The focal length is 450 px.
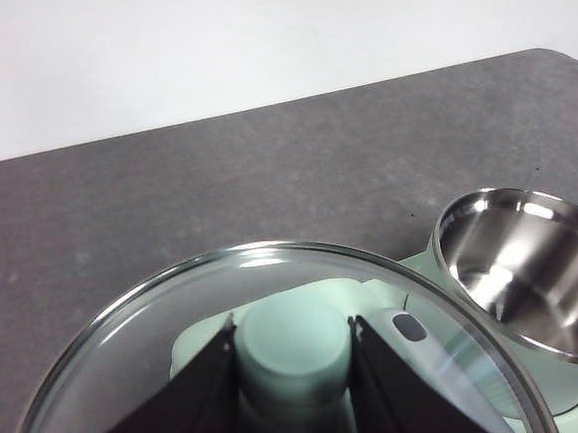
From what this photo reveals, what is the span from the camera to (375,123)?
0.69 metres

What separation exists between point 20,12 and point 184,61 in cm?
18.5

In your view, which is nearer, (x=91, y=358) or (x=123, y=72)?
(x=91, y=358)

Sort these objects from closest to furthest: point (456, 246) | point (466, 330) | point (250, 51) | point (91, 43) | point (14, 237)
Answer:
point (466, 330) < point (456, 246) < point (14, 237) < point (91, 43) < point (250, 51)

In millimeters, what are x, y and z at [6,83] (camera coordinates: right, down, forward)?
(-315, -149, 514)

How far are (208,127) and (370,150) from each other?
235mm

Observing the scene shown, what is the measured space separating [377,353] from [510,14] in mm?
901

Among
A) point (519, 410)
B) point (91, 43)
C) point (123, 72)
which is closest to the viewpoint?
point (519, 410)

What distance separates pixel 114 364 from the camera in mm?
156

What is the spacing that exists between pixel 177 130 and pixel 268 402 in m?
0.59

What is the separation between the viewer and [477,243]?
39.0 centimetres

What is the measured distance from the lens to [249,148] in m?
0.63

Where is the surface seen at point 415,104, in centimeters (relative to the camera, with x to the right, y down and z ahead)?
(20.4, -18.1, 73.3)

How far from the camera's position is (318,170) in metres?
0.60

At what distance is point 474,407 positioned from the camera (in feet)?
0.45

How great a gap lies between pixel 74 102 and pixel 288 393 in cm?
56.1

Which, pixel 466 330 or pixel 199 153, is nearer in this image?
pixel 466 330

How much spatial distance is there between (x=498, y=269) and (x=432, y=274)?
10.7cm

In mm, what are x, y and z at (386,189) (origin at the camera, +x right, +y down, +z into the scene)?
(125, -35, 580)

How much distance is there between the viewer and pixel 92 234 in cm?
49.3

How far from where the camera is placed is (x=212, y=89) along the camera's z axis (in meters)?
0.64

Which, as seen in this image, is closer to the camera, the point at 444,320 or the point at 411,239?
the point at 444,320

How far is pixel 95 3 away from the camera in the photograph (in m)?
0.51
